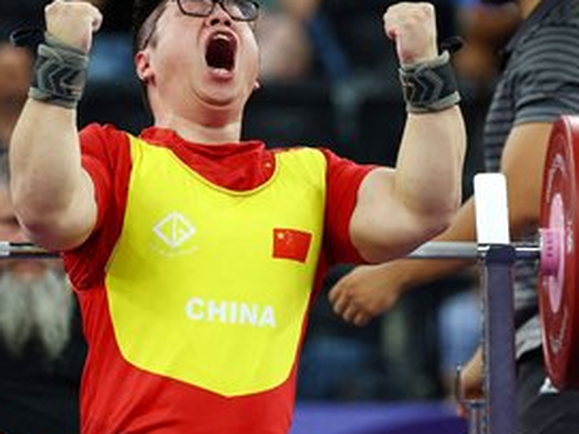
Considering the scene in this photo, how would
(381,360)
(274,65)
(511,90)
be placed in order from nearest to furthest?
1. (511,90)
2. (381,360)
3. (274,65)

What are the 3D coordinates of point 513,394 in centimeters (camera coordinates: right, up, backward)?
(41, -33, -949)

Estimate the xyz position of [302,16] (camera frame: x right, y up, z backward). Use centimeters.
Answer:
(5, 76, -1961)

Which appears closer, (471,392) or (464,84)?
(471,392)

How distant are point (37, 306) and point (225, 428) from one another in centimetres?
355

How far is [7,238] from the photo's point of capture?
40.5ft

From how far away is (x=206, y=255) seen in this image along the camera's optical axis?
926 cm

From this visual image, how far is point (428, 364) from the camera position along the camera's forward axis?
52.4 ft

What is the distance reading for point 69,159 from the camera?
8.84 m

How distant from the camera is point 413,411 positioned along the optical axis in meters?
14.5

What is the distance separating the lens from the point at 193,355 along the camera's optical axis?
360 inches

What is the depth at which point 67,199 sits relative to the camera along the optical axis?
8.95m

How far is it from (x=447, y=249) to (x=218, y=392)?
1004 mm

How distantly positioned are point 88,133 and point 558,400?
4.78ft

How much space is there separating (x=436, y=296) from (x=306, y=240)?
24.0ft

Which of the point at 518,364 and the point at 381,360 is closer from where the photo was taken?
the point at 518,364

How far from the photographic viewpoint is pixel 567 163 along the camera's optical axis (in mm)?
9346

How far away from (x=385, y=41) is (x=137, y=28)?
10.1m

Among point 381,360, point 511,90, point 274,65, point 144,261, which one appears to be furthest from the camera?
point 274,65

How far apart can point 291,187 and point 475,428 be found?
64 cm

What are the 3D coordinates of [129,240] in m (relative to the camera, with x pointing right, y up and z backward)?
(-0.29, -0.04, -9.31)

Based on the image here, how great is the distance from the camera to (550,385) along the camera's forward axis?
1032 cm

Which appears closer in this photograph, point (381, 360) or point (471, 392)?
point (471, 392)
